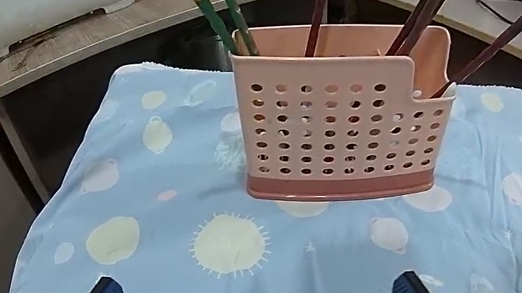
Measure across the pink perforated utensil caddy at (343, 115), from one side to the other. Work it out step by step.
Real span ≈ 15.7 cm
Edges: (342, 25), (344, 199)
Apparent span = √((344 − 342)² + (199 − 25)²) = 174 px
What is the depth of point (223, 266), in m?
0.309
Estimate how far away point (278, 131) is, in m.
0.317
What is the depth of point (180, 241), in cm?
33.0
